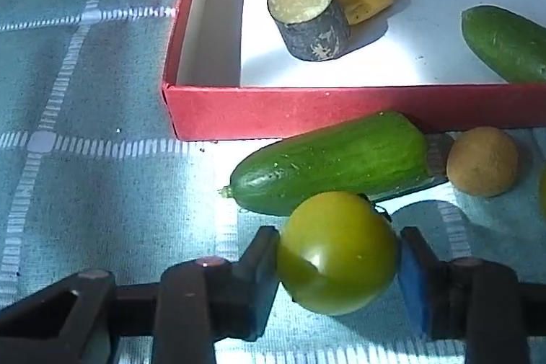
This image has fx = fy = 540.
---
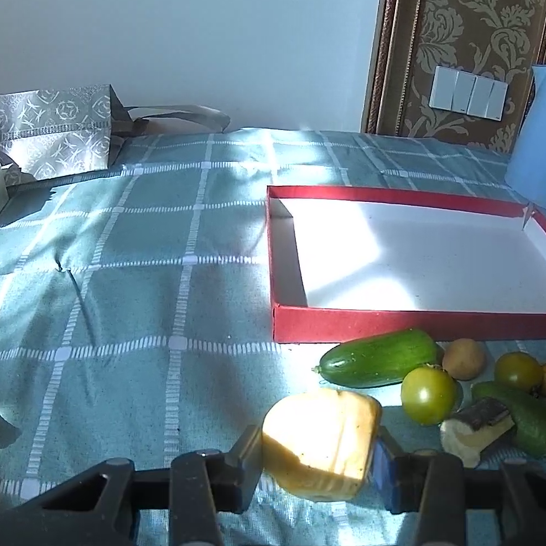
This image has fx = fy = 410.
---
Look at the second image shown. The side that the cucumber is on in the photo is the right.
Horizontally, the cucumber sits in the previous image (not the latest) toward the right.
